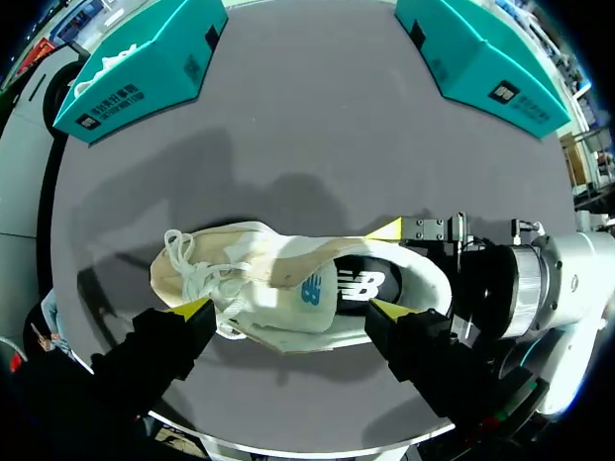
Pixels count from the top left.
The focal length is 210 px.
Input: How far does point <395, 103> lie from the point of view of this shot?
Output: ~0.238 m
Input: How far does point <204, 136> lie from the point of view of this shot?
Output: ~0.247 m
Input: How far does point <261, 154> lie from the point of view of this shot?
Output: ~0.241 m
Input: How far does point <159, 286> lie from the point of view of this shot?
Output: ~0.177 m
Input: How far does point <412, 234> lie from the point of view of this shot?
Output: ~0.175 m
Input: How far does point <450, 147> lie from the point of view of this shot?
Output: ~0.231 m
